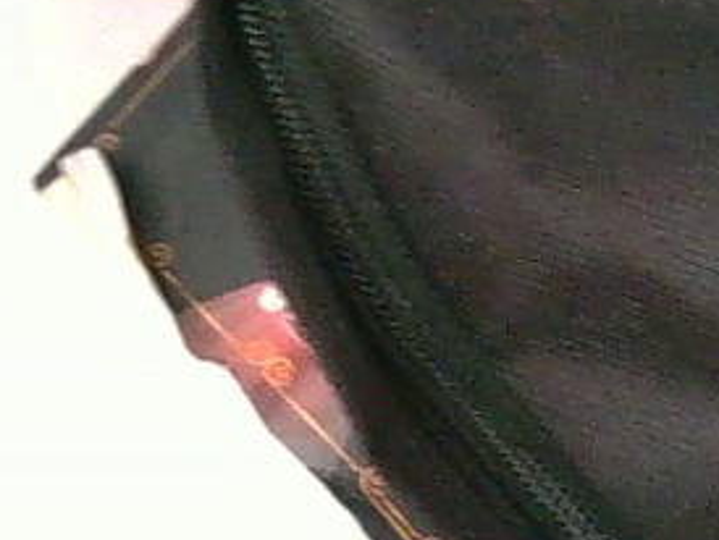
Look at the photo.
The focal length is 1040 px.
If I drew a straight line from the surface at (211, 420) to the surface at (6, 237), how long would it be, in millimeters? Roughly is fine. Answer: roughly 68 mm
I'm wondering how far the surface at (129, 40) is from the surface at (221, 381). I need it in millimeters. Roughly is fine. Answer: roughly 85 mm
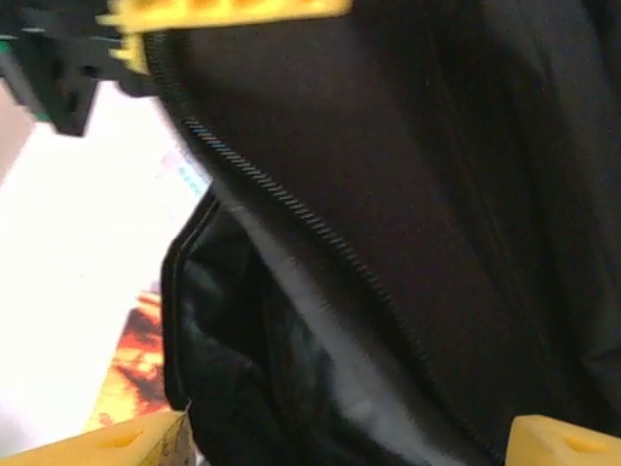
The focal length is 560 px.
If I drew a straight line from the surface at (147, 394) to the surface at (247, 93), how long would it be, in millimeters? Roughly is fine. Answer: roughly 352 mm
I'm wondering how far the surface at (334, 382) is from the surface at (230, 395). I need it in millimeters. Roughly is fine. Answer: roughly 69 mm
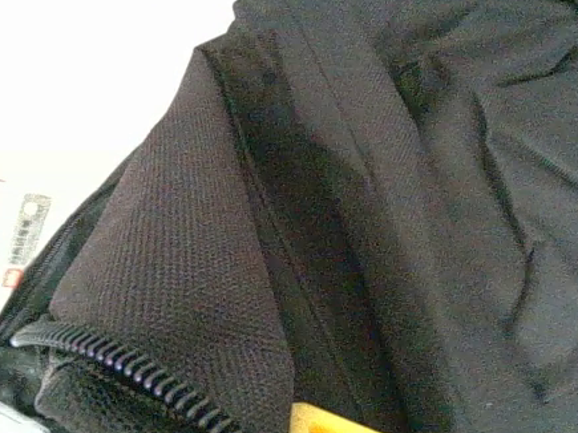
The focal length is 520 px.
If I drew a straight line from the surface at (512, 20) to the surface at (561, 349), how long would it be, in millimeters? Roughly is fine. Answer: roughly 188 mm
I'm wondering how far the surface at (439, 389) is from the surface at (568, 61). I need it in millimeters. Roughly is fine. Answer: roughly 209 mm
